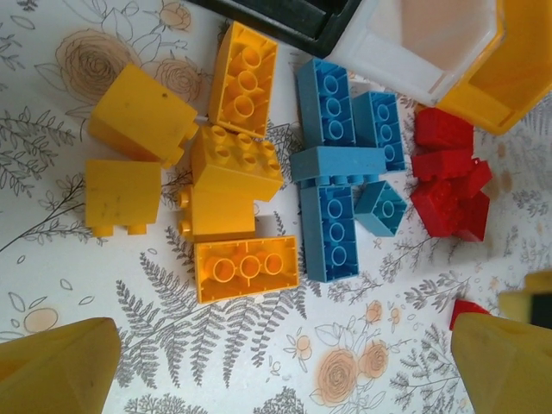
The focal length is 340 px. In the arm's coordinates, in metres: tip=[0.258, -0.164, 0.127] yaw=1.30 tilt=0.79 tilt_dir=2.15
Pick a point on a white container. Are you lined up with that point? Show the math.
White container: pixel (449, 29)
Going straight down, the gripper lands at: (172, 290)
Error right in the image ≈ 0.215 m
Error up in the image ≈ 0.204 m
Image right, in the arm's axes = (cos(yaw), sin(yaw)) = (cos(1.30), sin(1.30)) = (0.267, 0.964)
Image up, in the arm's axes = (-sin(yaw), cos(yaw)) = (-0.964, 0.267)
Move = error right × image right + error up × image up = 0.215 × (0.267, 0.964) + 0.204 × (-0.964, 0.267) = (-0.139, 0.262) m
New position = tip + move = (0.258, -0.164) + (-0.139, 0.262) = (0.119, 0.098) m
Length of the move = √((-0.139)² + 0.262²) = 0.297 m
Lined up (within 0.02 m)? 0.297 ≥ 0.02, so no
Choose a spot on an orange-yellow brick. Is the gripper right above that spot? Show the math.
Orange-yellow brick: pixel (139, 118)
Going straight down, the gripper lands at: (172, 290)
Error right in the image ≈ -0.027 m
Error up in the image ≈ 0.083 m
Image right, in the arm's axes = (cos(yaw), sin(yaw)) = (cos(1.30), sin(1.30)) = (0.267, 0.964)
Image up, in the arm's axes = (-sin(yaw), cos(yaw)) = (-0.964, 0.267)
Move = error right × image right + error up × image up = -0.027 × (0.267, 0.964) + 0.083 × (-0.964, 0.267) = (-0.087, -0.004) m
New position = tip + move = (0.258, -0.164) + (-0.087, -0.004) = (0.171, -0.168) m
Length of the move = √((-0.087)² + (-0.004)²) = 0.087 m
Lined up (within 0.02 m)? 0.087 ≥ 0.02, so no
